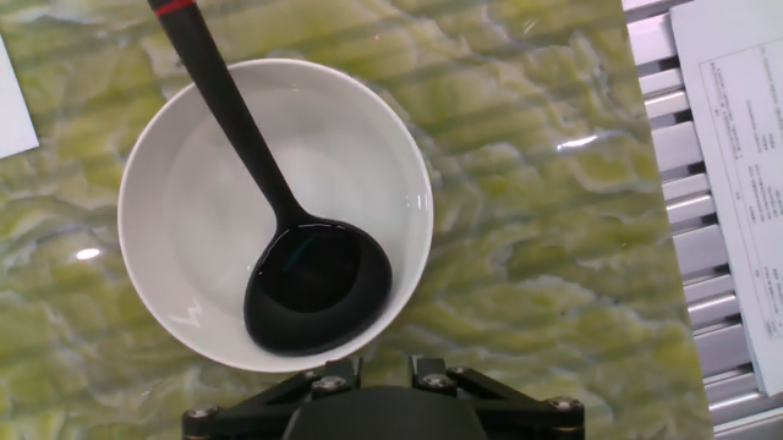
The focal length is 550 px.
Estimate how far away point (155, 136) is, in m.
0.324
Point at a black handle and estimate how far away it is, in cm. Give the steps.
Pixel: (189, 40)
Edges: (214, 115), (242, 99)
Size in the image = √((242 - 214)² + (115 - 99)²) = 32 px
Real size ≈ 1.8 cm
Depth = focal length · real size / size in the image = 550 · 1.8 / 32 = 30.9 cm
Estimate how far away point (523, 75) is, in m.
0.402
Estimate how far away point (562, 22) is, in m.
0.399
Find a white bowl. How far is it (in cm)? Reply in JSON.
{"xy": [197, 219], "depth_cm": 37.1}
